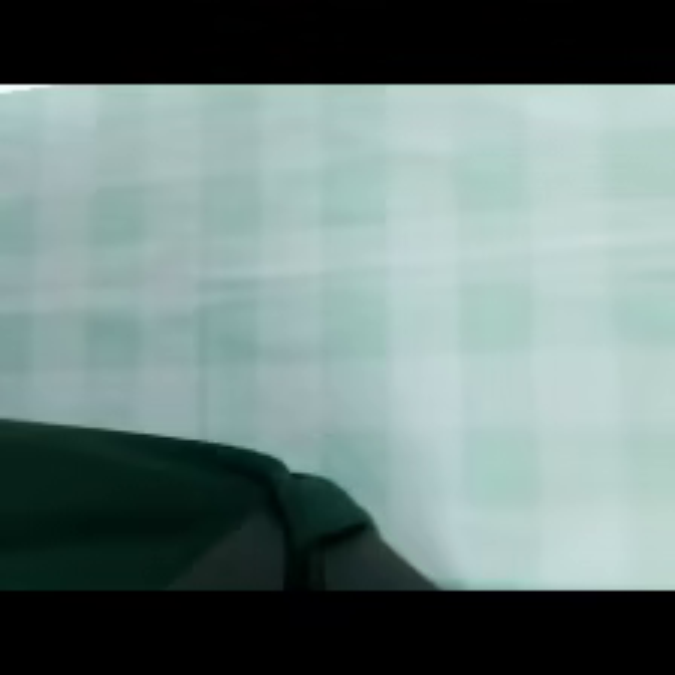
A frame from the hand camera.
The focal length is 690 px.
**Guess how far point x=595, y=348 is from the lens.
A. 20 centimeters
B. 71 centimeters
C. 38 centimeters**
C.

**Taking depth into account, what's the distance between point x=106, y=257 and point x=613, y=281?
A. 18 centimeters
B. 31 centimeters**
B.

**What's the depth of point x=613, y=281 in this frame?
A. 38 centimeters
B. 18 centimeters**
A.

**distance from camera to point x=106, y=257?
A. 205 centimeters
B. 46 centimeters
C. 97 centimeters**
B.

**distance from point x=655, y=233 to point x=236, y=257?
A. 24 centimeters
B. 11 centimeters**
A.

